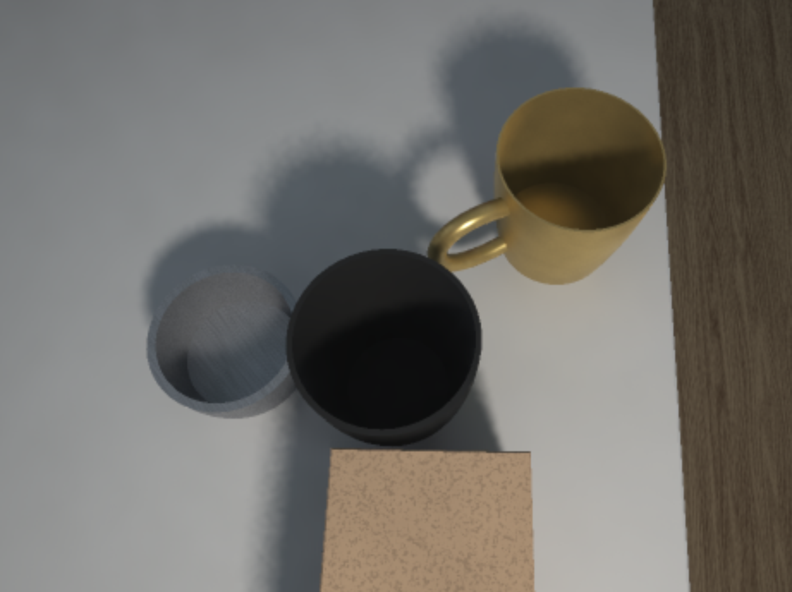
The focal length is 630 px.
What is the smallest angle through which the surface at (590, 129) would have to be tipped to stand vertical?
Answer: 4 deg
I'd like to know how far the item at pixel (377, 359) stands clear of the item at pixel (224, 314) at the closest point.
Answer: 0.011 m
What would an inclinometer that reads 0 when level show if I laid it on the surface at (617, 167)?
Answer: 84 deg
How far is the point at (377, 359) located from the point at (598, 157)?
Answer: 0.167 m
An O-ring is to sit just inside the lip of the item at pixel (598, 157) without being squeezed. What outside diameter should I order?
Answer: 0.078 m
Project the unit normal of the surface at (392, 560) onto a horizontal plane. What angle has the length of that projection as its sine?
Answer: 0 deg
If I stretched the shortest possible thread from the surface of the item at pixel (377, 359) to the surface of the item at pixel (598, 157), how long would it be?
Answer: 0.018 m
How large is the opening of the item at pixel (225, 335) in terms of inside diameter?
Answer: 0.069 m
